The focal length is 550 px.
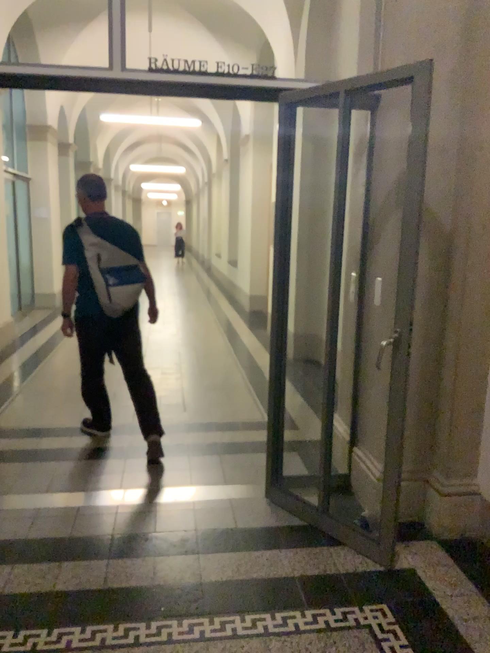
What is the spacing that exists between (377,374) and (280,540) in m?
0.97

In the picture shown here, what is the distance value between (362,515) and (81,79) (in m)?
2.52

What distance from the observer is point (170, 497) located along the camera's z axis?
2994 mm

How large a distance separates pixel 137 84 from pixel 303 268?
223 cm

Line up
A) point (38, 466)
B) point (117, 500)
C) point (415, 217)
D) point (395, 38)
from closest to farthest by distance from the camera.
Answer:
1. point (415, 217)
2. point (395, 38)
3. point (117, 500)
4. point (38, 466)

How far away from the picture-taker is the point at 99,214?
3.47m

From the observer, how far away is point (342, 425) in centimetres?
284

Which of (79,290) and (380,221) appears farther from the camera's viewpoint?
(79,290)

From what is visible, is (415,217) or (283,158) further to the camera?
(283,158)

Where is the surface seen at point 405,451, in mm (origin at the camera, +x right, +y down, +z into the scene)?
(821, 671, 2787)

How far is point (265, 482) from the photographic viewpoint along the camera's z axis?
10.5ft

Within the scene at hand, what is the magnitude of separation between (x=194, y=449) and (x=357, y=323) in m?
1.42

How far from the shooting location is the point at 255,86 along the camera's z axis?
2.74m

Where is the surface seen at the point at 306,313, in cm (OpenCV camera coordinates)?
(51, -5, 448)

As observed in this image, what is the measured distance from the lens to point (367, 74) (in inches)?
89.6

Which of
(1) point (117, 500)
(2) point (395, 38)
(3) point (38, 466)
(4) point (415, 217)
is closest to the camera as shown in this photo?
(4) point (415, 217)

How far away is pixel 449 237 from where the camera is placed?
2.64 metres

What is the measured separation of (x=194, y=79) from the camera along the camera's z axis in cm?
274

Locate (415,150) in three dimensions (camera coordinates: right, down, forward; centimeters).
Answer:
(68, -66, 216)

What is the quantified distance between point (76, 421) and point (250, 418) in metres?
1.31

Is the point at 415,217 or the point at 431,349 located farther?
the point at 431,349

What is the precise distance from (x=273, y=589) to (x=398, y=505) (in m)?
0.88

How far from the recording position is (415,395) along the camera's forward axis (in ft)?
9.28
